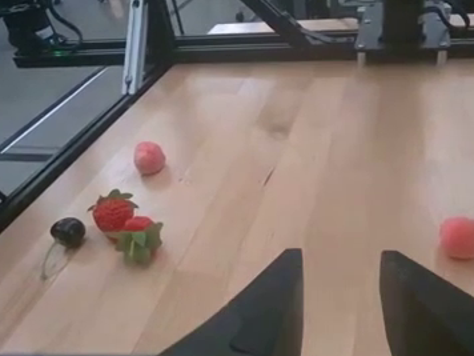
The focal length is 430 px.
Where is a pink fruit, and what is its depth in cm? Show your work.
Location: (148, 151)
Opposite edges: (141, 143), (155, 172)
Apparent size = √((155 − 141)² + (172 − 143)²) = 32 px
Actual size ≈ 3.3 cm
Depth = focal length × actual size ÷ apparent size = 430 × 3.3 ÷ 32 = 44.3 cm
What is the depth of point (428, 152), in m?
0.421
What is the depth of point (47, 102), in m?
3.114
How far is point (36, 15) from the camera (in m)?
0.710
